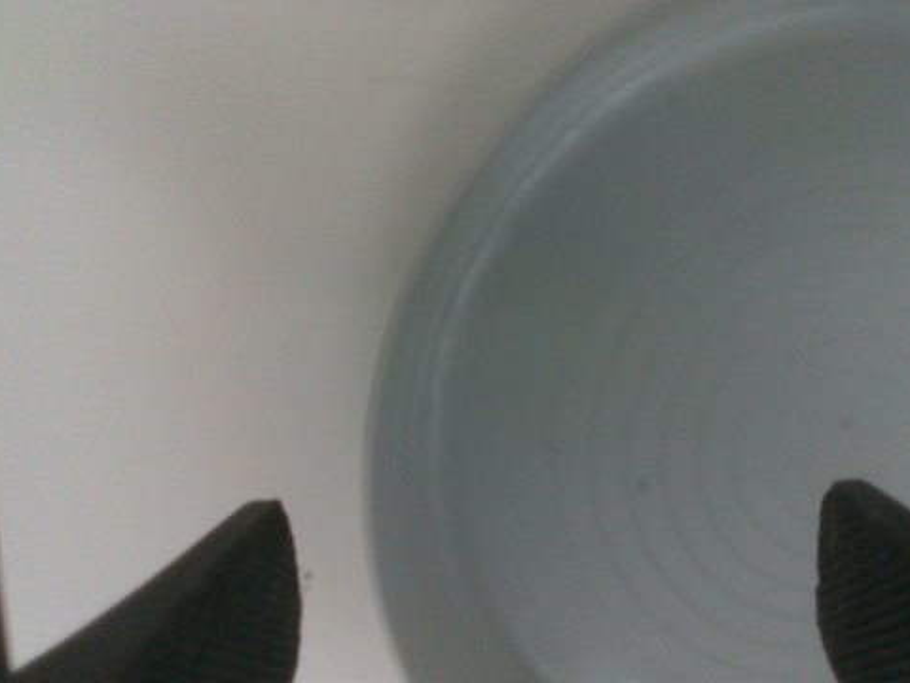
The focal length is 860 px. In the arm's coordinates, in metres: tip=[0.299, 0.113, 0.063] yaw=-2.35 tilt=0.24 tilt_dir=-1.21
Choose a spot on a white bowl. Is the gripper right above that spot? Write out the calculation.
White bowl: at (776, 285)
Where the gripper would land: (535, 450)
Error right in the picture: about 0.048 m
Error up in the picture: about 0.029 m
Picture right, in the arm's axes = (cos(yaw), sin(yaw)) = (cos(-2.35), sin(-2.35)) = (-0.703, -0.711)
Picture up, in the arm's axes = (-sin(yaw), cos(yaw)) = (0.711, -0.703)
Move = error right * picture right + error up * picture up = 0.048 * (-0.703, -0.711) + 0.029 * (0.711, -0.703) = (-0.013, -0.055) m
New position = tip + move = (0.299, 0.113) + (-0.013, -0.055) = (0.286, 0.058) m
Length of the move = sqrt((-0.013)^2 + (-0.055)^2) = 0.057 m
Lined up (within 0.02 m)? 0.057 >= 0.02, so no
